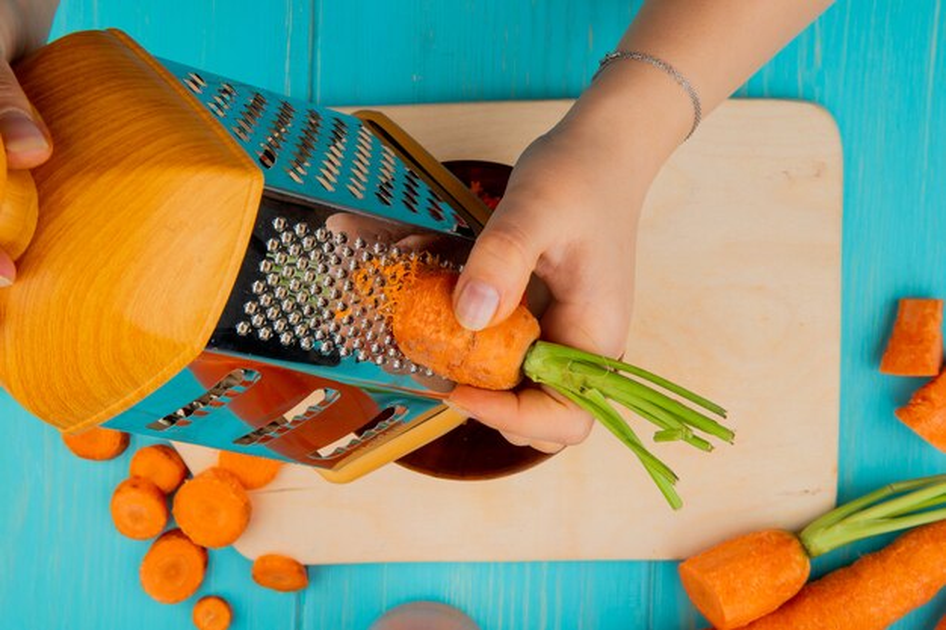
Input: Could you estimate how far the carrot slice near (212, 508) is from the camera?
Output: 61.8 cm
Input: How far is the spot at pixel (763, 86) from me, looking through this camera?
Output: 63.4 cm
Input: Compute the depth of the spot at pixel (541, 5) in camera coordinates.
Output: 64.9 cm
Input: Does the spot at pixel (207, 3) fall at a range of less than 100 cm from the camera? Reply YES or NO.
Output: YES
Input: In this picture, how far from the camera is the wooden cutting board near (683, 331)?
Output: 61.2 cm
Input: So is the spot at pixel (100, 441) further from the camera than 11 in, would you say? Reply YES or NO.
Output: YES
